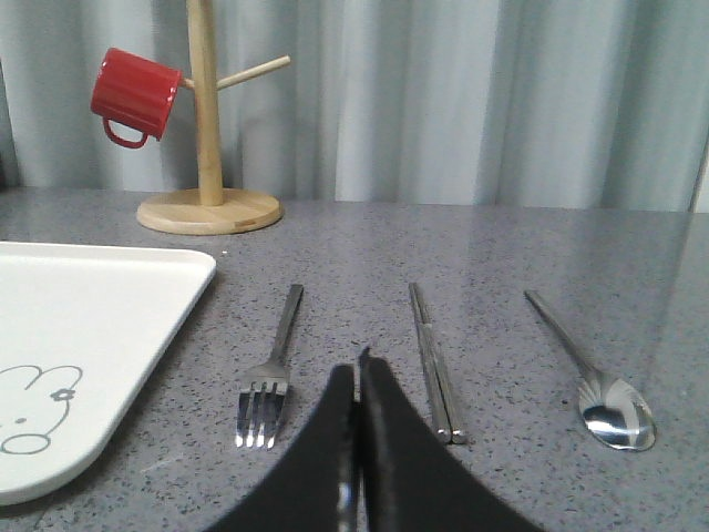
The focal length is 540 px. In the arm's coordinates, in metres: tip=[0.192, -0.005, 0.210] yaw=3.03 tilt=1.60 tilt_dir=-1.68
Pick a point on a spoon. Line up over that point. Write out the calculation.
Spoon: at (616, 415)
Going straight down, the gripper lands: below the picture
Error right in the picture ≈ 0.133 m
Error up in the picture ≈ 0.144 m
Picture right, in the arm's axes = (cos(yaw), sin(yaw)) = (cos(3.03), sin(3.03)) = (-0.994, 0.111)
Picture up, in the arm's axes = (-sin(yaw), cos(yaw)) = (-0.111, -0.994)
Move = error right × picture right + error up × picture up = 0.133 × (-0.994, 0.111) + 0.144 × (-0.111, -0.994) = (-0.148, -0.128) m
Goal = tip + move = (0.192, -0.005) + (-0.148, -0.128) = (0.044, -0.133) m
Distance to move = √((-0.148)² + (-0.128)²) = 0.196 m
Already lined up (within 0.02 m)? 0.196 ≥ 0.02, so no
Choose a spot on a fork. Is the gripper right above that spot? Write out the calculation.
Fork: at (264, 381)
Going straight down, the gripper lands: below the picture
Error right in the picture ≈ -0.052 m
Error up in the picture ≈ 0.161 m
Picture right, in the arm's axes = (cos(yaw), sin(yaw)) = (cos(3.03), sin(3.03)) = (-0.994, 0.111)
Picture up, in the arm's axes = (-sin(yaw), cos(yaw)) = (-0.111, -0.994)
Move = error right × picture right + error up × picture up = -0.052 × (-0.994, 0.111) + 0.161 × (-0.111, -0.994) = (0.034, -0.166) m
Goal = tip + move = (0.192, -0.005) + (0.034, -0.166) = (0.226, -0.171) m
Distance to move = √(0.034² + (-0.166)²) = 0.169 m
Lined up (within 0.02 m)? 0.169 ≥ 0.02, so no
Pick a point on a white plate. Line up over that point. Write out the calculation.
White plate: at (92, 315)
Going straight down, the gripper lands: below the picture
Error right in the picture ≈ -0.178 m
Error up in the picture ≈ 0.232 m
Picture right, in the arm's axes = (cos(yaw), sin(yaw)) = (cos(3.03), sin(3.03)) = (-0.994, 0.111)
Picture up, in the arm's axes = (-sin(yaw), cos(yaw)) = (-0.111, -0.994)
Move = error right × picture right + error up × picture up = -0.178 × (-0.994, 0.111) + 0.232 × (-0.111, -0.994) = (0.151, -0.250) m
Goal = tip + move = (0.192, -0.005) + (0.151, -0.250) = (0.343, -0.255) m
Distance to move = √(0.151² + (-0.250)²) = 0.292 m
Already lined up (within 0.02 m)? 0.292 ≥ 0.02, so no
